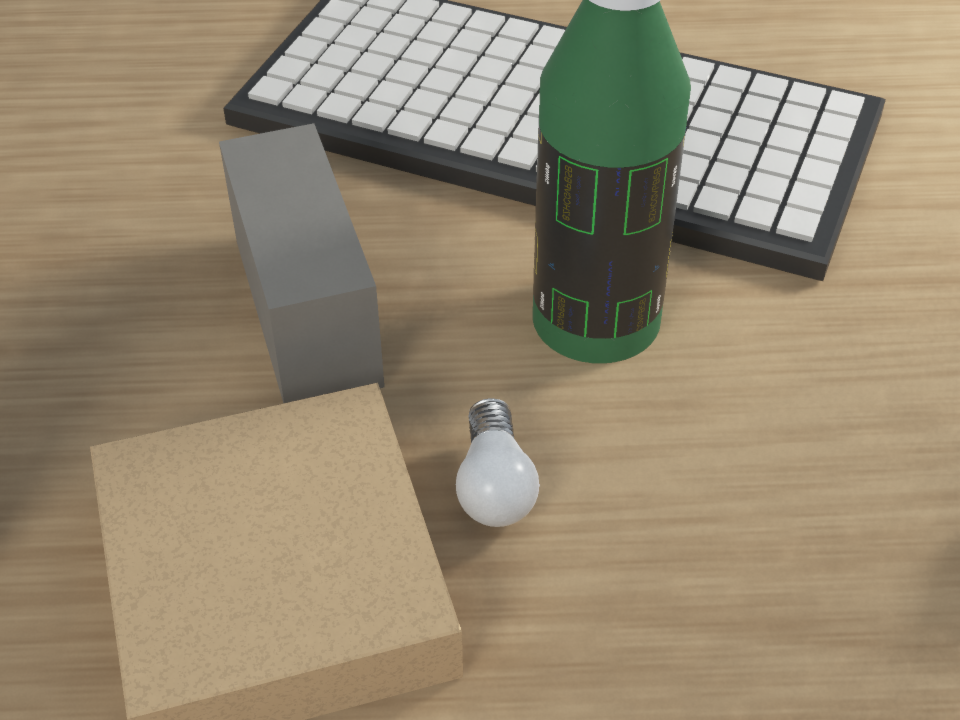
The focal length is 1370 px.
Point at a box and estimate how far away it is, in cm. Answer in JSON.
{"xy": [272, 565], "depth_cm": 46.7}
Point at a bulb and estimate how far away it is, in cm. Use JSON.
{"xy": [495, 469], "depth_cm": 49.6}
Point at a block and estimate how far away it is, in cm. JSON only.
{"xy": [303, 263], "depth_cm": 53.1}
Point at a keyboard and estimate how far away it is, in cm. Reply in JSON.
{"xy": [482, 118], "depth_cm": 66.1}
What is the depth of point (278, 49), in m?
0.708
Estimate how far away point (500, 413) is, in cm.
52.6
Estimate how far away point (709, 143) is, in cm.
64.7
